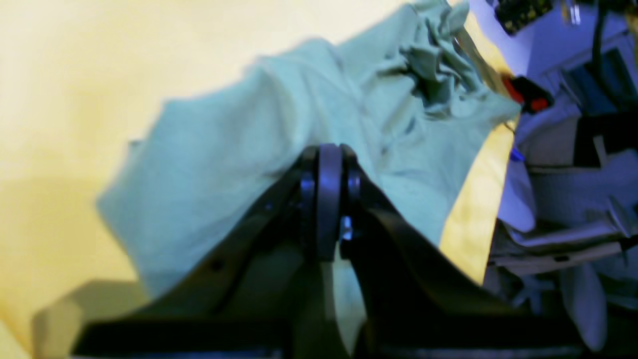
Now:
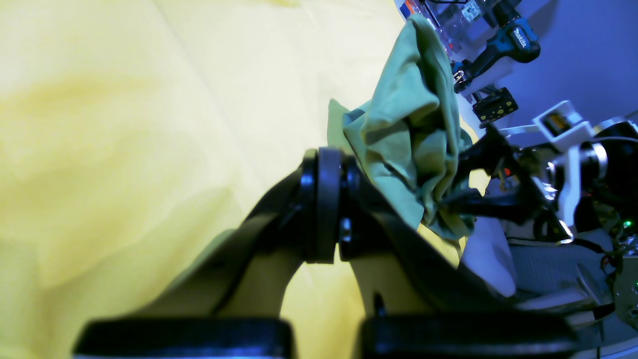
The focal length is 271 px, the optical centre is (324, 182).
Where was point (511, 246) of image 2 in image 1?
[531, 176]
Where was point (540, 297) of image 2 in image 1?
[562, 230]
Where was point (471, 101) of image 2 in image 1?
[492, 3]
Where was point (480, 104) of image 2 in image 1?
[504, 6]
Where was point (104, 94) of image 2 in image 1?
out of view
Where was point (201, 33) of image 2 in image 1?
out of view
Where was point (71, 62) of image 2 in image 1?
out of view
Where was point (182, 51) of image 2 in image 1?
out of view
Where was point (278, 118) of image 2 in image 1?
[73, 118]
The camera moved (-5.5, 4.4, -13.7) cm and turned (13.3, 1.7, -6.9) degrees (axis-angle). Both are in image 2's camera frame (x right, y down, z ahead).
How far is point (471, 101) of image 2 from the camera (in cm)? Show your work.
In image 1: (492, 3)
Lens distortion: small
With the camera's turn undone = (492, 3) rotated by (-13.3, -1.7, 6.9) degrees = (479, 102)
Parallax in x = 479 − 471 = 8 px, too small to triangulate
Depth ≈ 88.2 cm
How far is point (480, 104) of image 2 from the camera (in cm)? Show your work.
In image 1: (504, 6)
Lens distortion: small
With the camera's turn undone = (504, 6) rotated by (-13.3, -1.7, 6.9) degrees = (489, 106)
Parallax in x = 489 − 480 = 9 px, too small to triangulate
Depth ≈ 87.6 cm
